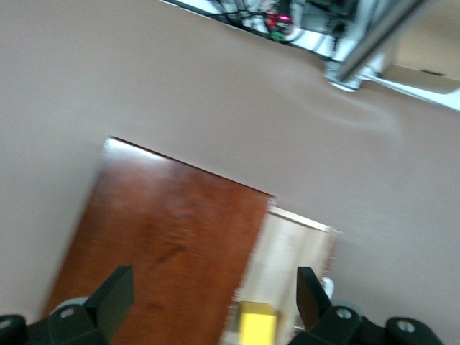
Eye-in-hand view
The move that takes the tool tip to the yellow block seen at (257, 321), in its own frame, is 0.05 m right, 0.19 m down and 0.26 m forward.
